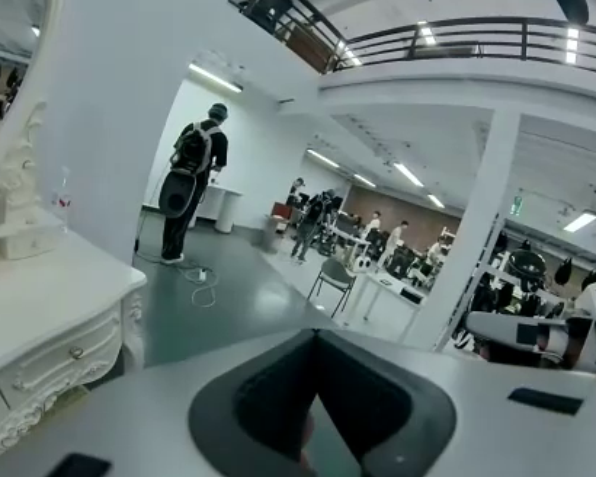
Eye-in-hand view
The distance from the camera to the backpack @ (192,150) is 6.1ft.
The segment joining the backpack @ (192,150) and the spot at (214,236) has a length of 6.0ft.
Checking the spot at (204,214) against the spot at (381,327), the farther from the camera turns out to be the spot at (204,214).
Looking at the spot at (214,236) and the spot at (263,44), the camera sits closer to the spot at (263,44).
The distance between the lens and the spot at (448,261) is 4.7ft.
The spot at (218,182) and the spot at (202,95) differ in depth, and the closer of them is the spot at (202,95).
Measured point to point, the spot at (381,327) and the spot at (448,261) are 6.2ft apart.
